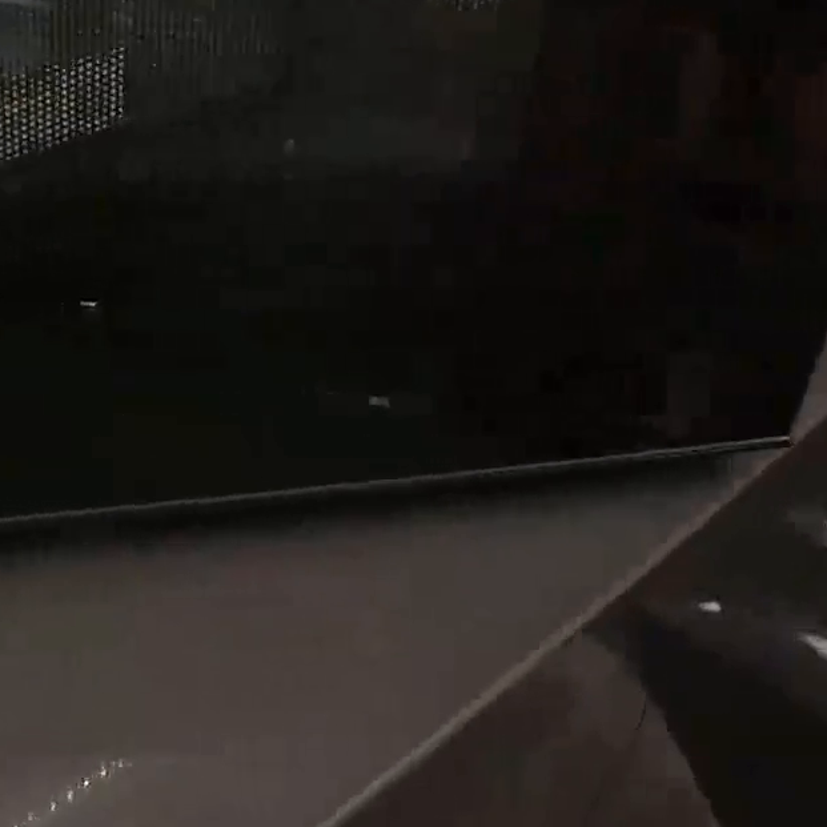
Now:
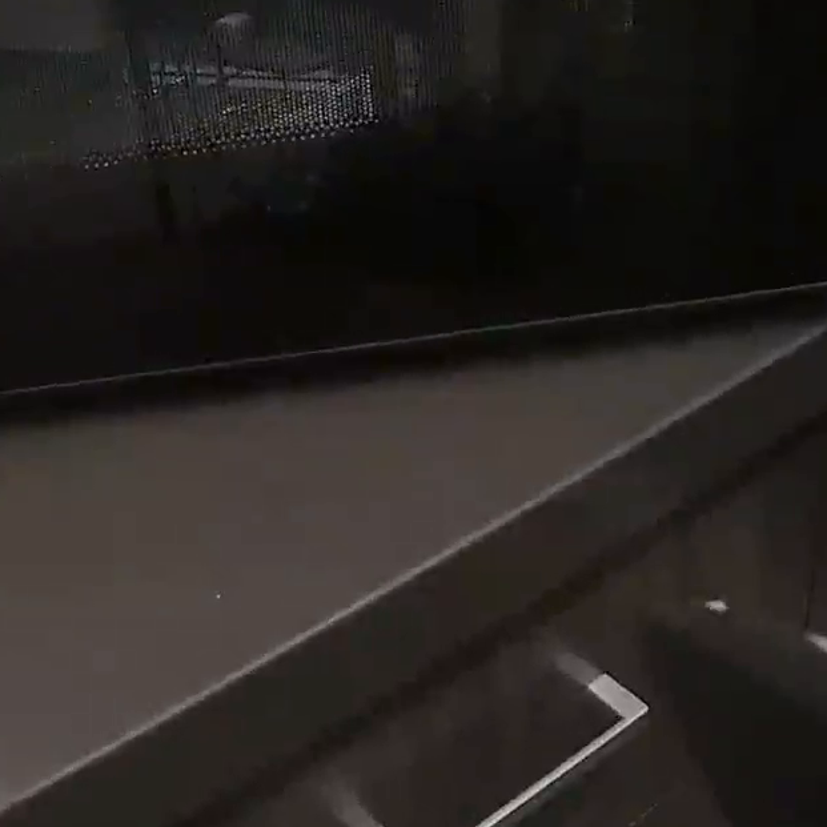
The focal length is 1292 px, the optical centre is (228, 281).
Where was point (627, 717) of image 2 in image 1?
out of view
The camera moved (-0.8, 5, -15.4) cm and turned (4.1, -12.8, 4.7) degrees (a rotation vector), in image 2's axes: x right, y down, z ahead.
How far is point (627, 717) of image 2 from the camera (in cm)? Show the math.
Match in image 1: out of view, so can't triangulate
Estimated depth ≈ 43.8 cm
